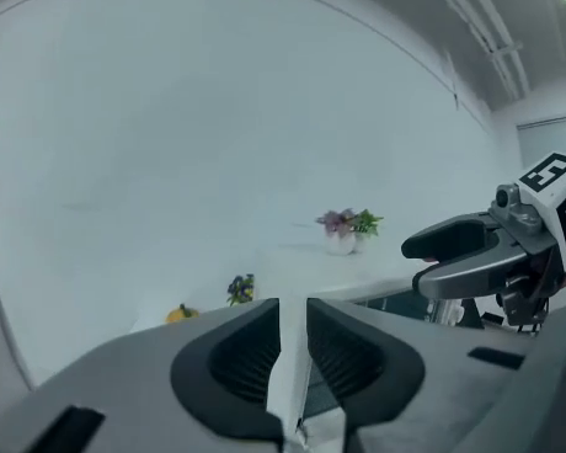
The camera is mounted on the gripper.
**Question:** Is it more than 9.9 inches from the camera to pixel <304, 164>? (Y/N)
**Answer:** Y

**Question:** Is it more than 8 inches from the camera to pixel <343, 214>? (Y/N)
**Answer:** Y

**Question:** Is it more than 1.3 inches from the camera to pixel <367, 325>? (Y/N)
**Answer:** Y

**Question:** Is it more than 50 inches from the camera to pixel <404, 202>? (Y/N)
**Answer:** N

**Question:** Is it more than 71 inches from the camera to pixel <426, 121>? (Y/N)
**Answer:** N

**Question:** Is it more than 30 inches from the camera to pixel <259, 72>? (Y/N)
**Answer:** N

